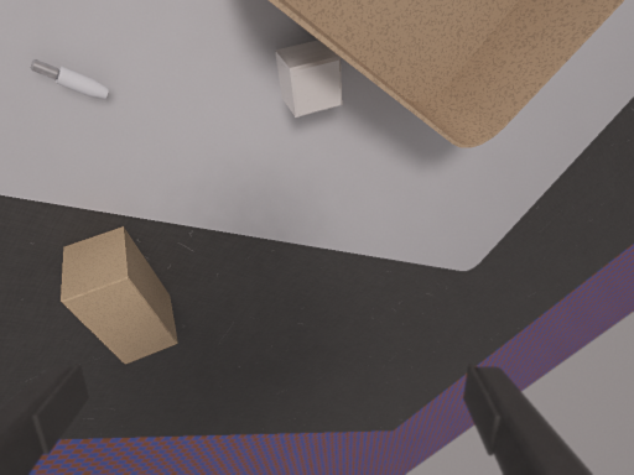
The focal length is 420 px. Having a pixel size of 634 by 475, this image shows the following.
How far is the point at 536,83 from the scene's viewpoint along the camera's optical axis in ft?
0.794

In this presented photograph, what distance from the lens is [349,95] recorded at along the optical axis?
27.0cm

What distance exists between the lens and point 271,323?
0.408 m

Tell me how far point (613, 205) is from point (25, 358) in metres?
0.618

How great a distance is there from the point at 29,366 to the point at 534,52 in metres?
0.417

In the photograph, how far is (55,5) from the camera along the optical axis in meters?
0.185

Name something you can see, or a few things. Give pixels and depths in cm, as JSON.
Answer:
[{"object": "cube", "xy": [310, 77], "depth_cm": 22.1}, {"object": "plug", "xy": [71, 79], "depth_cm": 19.9}, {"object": "box", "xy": [118, 296], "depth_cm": 25.0}]

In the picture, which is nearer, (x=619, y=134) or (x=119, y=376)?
(x=119, y=376)

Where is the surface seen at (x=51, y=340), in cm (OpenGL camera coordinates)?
(-20.0, -7.8, -31.8)

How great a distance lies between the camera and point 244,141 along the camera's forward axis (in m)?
0.265

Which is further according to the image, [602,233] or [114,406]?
[602,233]

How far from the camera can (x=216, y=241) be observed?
1.024ft

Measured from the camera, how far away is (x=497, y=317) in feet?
1.972

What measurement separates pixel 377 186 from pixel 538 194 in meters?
0.199

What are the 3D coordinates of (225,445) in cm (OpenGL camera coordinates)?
(-54.2, -124.3, -251.4)

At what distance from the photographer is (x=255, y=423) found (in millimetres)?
545

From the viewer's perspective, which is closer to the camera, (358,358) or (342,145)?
(342,145)

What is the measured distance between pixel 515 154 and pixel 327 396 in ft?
1.264
